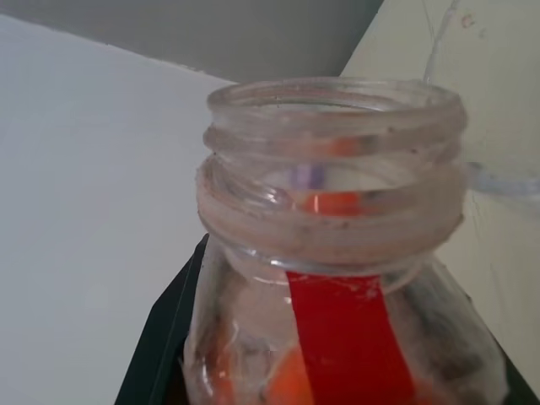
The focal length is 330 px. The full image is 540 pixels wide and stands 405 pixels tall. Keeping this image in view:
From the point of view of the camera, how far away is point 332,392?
0.067 metres

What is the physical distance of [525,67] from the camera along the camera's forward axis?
0.259 metres

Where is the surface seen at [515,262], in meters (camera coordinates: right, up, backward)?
(0.175, -0.043, -0.235)

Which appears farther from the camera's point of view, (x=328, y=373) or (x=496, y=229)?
(x=496, y=229)

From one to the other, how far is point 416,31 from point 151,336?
19.58 inches

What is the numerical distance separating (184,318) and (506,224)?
0.872ft

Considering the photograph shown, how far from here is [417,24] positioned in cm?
43.9

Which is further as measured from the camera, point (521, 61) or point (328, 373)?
point (521, 61)

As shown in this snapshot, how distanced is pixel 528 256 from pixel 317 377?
0.230 metres

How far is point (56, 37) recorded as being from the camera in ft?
2.371

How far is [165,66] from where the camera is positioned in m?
0.782

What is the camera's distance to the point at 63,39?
726 millimetres

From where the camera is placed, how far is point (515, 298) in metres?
0.230

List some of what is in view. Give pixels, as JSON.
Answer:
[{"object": "bottle", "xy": [337, 279]}]

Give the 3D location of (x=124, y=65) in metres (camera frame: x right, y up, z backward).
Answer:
(-0.329, 0.310, -0.747)

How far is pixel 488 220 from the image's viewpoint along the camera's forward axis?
0.264 m

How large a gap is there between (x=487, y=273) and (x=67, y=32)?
2.892 ft
